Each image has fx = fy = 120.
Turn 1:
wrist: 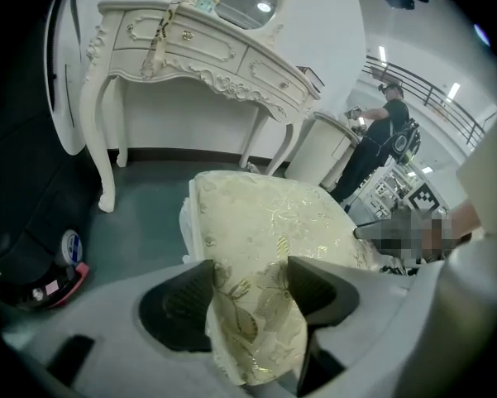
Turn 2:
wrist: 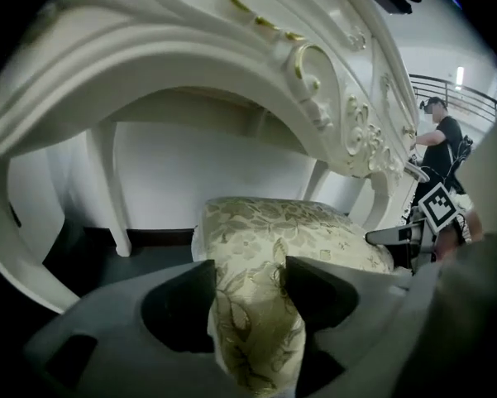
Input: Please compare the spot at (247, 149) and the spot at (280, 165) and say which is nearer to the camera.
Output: The spot at (247, 149)
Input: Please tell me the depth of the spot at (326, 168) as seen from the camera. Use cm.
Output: About 57.4cm
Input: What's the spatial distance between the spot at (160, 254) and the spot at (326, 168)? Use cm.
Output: About 91.4cm
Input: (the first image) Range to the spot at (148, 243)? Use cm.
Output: About 41.6cm
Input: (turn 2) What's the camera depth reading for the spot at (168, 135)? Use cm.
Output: About 34.6cm
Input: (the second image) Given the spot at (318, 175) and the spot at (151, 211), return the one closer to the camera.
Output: The spot at (151, 211)
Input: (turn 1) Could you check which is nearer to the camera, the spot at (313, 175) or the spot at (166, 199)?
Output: The spot at (166, 199)
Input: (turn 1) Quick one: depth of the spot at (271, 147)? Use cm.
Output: About 126.6cm
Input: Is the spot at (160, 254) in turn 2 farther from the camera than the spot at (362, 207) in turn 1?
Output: No
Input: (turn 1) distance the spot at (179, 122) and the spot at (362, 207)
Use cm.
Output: About 331.9cm
